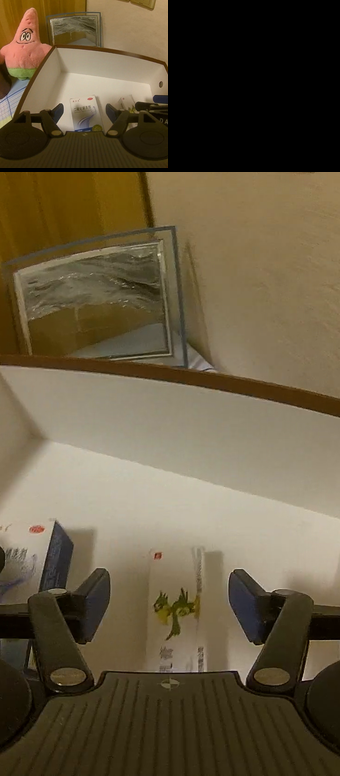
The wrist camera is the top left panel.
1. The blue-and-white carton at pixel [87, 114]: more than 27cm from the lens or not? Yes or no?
no
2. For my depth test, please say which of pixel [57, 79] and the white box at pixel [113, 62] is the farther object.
pixel [57, 79]
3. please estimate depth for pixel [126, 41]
about 31.5cm
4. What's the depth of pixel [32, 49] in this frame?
about 24.7cm
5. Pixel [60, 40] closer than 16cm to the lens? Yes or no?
no
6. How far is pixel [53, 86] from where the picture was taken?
about 28.1cm
